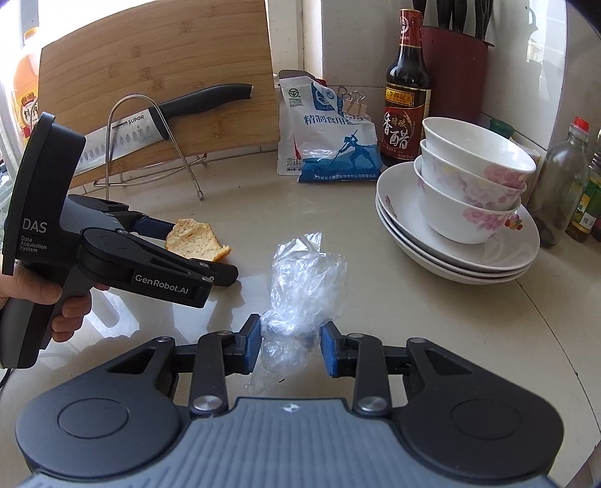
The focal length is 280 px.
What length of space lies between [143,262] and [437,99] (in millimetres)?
415

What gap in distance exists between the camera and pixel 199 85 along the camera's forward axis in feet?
0.958

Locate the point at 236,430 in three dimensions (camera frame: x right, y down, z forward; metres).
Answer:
(-0.011, 0.035, 0.048)

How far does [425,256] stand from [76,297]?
26.5 centimetres

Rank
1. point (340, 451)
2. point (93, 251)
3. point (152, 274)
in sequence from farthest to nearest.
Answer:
point (152, 274), point (93, 251), point (340, 451)

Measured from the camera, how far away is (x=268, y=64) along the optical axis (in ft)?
0.981

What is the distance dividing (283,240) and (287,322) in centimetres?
15.5

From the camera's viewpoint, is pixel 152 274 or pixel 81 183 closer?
pixel 152 274

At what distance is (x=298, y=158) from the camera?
37.7 centimetres

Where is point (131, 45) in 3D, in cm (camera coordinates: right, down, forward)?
(-21.3, -28.5, 24.8)

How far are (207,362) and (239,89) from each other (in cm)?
31.2

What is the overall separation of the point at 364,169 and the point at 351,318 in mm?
212

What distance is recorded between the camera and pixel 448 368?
73mm

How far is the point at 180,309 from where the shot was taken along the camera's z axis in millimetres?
219

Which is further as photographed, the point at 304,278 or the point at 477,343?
the point at 477,343

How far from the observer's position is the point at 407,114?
32.3 centimetres

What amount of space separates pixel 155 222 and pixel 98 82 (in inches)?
9.49

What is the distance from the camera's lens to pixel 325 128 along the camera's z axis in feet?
1.099

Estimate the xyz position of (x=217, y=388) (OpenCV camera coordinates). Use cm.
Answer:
(-1.8, 3.3, 6.3)

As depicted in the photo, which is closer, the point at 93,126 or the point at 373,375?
the point at 373,375

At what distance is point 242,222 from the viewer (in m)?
0.302

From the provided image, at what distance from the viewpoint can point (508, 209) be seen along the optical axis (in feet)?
0.585

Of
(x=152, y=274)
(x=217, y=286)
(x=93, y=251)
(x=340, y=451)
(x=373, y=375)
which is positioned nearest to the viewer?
(x=340, y=451)
